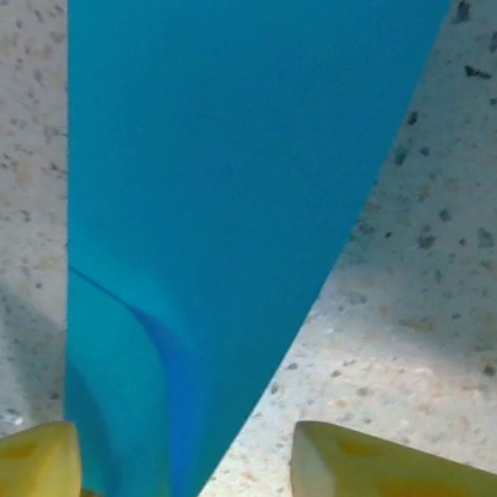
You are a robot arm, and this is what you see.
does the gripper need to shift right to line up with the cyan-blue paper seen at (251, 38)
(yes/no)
yes
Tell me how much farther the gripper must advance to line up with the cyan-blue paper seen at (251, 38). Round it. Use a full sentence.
The gripper's remaining advance to be level with the cyan-blue paper seen at (251, 38) is 4 cm.
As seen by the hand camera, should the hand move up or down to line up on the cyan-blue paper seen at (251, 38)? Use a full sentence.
To face the cyan-blue paper seen at (251, 38) head-on, the arm should shift in its camera frame up.
